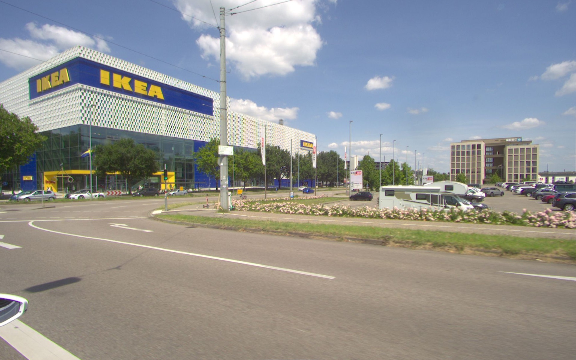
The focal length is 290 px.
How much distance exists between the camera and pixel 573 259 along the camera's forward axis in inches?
233

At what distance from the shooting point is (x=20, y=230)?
11103 millimetres

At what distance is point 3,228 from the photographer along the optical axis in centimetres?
1179

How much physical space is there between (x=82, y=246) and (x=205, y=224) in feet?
16.1

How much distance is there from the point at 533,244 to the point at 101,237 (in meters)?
11.8

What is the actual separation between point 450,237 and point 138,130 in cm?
8441

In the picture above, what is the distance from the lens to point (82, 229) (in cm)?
1152

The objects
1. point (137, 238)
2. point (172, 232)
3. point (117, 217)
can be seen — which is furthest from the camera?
point (117, 217)

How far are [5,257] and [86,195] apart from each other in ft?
134

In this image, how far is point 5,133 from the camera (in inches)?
1936

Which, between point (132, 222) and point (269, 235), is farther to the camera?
point (132, 222)

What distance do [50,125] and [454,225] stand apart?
94.2 m

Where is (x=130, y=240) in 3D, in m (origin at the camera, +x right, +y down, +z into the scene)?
(-4.65, 1.56, 8.66)

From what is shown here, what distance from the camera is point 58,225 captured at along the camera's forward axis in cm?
1271

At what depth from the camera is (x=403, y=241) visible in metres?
7.67

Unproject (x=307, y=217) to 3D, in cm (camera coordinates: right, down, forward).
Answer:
(93, 146, 1421)

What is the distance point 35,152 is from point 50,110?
29.7 metres

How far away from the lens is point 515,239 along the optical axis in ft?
23.6

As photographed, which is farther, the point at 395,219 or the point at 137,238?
the point at 395,219

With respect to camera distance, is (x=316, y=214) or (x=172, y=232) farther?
(x=316, y=214)

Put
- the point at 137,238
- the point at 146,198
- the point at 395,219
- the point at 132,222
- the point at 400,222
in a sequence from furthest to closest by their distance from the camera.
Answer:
the point at 146,198 > the point at 132,222 > the point at 395,219 > the point at 400,222 > the point at 137,238

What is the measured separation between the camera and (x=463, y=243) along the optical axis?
7050 mm

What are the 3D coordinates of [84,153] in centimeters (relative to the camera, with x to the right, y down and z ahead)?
(-4240, -635, 6118)
